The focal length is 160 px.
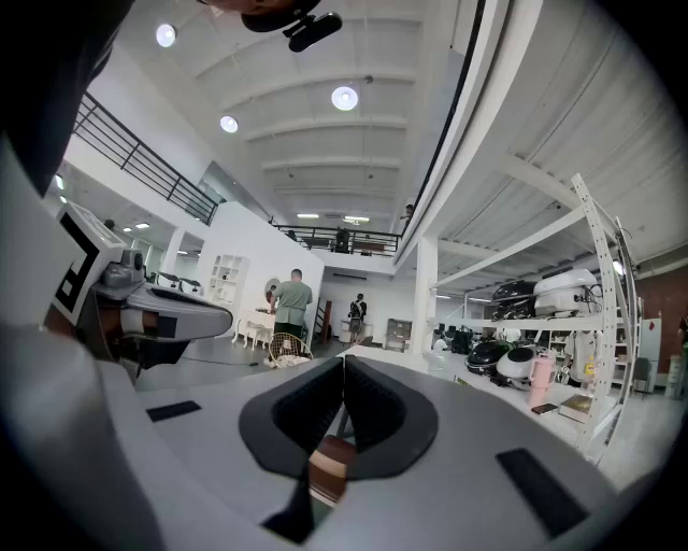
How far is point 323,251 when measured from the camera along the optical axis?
489.9 centimetres

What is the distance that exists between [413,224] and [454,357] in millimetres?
2072

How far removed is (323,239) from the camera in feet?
17.764

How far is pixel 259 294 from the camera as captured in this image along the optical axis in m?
3.328

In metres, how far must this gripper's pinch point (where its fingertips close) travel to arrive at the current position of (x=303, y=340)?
3.158

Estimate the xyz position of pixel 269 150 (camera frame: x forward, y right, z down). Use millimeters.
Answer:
(4837, -2914, -4753)

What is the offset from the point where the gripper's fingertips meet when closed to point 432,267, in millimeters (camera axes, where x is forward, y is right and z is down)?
(2050, 1239, -180)

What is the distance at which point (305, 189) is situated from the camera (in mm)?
6637

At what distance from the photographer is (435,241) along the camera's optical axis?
88.33 inches

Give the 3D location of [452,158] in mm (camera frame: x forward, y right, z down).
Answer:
(1246, 1062, -1186)

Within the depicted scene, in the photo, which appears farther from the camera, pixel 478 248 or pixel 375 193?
pixel 375 193

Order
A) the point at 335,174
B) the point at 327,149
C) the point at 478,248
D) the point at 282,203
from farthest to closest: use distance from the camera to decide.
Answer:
the point at 282,203 → the point at 335,174 → the point at 327,149 → the point at 478,248

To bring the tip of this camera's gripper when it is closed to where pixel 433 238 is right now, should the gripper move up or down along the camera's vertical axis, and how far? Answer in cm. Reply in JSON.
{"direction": "up", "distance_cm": 63.1}

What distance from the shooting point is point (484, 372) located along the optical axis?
0.868 m

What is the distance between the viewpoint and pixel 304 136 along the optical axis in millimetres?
4290

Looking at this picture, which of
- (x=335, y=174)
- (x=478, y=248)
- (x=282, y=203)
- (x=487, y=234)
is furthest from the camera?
(x=282, y=203)

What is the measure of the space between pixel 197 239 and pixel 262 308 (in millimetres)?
3113

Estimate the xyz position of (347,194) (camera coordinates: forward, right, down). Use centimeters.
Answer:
(660.6, 4.7, -357.9)

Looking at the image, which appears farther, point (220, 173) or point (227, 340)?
point (220, 173)

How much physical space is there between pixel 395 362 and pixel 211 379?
2.031 m

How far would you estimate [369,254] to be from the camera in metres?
5.215

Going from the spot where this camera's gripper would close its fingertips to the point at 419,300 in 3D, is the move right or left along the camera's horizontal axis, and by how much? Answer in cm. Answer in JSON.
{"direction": "right", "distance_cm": 100.8}

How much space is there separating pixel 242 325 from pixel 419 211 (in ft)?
12.807

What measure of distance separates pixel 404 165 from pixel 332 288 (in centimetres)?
489.6

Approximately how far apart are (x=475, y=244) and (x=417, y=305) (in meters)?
1.862

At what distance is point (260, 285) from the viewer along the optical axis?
336.9 cm

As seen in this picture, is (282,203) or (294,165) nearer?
(294,165)
